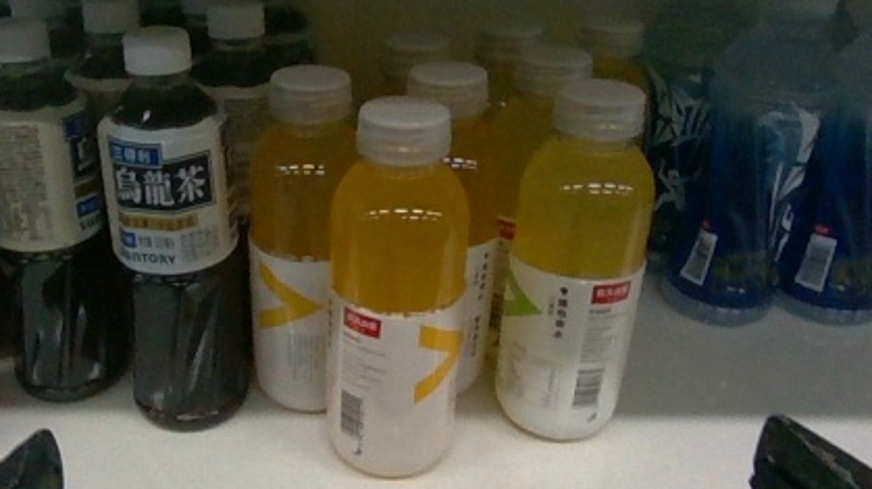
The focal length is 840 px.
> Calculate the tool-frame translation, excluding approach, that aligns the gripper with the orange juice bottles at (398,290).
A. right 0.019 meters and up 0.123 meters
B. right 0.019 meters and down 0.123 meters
B
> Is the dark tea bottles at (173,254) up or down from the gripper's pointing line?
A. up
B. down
B
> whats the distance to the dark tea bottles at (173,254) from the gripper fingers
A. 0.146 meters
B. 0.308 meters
B
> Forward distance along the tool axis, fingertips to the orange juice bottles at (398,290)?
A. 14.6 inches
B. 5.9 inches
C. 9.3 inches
C
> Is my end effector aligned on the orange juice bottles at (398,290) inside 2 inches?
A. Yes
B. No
B
